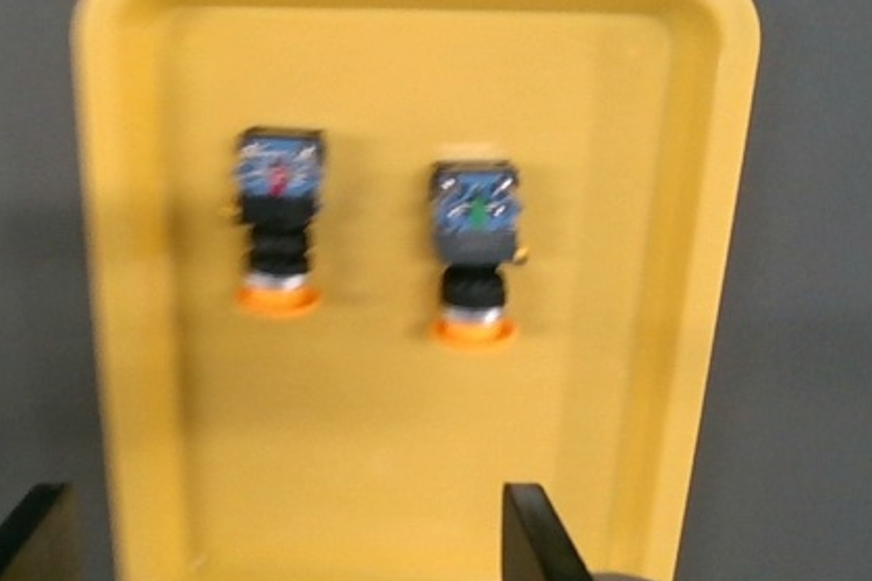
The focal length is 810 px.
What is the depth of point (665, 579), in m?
0.378
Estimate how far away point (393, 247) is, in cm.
36.5
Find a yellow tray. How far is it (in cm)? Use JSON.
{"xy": [308, 469], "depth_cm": 40.3}
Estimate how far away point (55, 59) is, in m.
0.351
